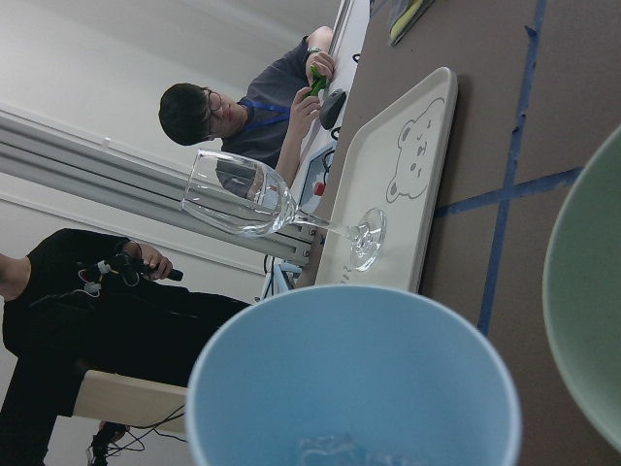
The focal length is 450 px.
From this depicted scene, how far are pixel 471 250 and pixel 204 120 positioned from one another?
129.6 cm

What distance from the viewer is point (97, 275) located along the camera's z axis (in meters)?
1.157

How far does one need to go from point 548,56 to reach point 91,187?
20.25 inches

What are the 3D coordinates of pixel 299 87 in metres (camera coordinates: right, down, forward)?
(-0.039, -0.493, 1.507)

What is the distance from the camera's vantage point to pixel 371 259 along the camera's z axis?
0.462 meters

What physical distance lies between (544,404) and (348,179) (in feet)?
1.314

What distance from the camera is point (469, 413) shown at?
0.520 feet

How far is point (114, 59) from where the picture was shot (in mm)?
2448

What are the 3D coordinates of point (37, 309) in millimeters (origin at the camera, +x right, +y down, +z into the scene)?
(-654, 176, 1076)

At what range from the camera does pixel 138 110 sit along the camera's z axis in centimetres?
245.7

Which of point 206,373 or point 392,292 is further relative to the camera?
point 392,292

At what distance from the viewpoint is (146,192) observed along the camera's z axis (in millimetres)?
585

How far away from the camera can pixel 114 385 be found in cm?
110.5

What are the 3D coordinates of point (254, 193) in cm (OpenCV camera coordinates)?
(-5.2, -3.9, 42.0)

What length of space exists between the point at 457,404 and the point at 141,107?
2.615m

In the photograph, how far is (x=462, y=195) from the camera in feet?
1.161

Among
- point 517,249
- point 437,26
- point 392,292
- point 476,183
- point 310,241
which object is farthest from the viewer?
point 310,241

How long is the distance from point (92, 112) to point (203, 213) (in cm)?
230.6

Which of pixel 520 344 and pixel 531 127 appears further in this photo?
pixel 531 127

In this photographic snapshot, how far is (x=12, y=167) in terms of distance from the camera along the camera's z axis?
1.792 ft

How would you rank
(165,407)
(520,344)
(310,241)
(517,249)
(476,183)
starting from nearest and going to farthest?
(520,344) → (517,249) → (476,183) → (310,241) → (165,407)

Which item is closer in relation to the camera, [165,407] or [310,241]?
[310,241]

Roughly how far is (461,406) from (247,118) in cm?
147.7
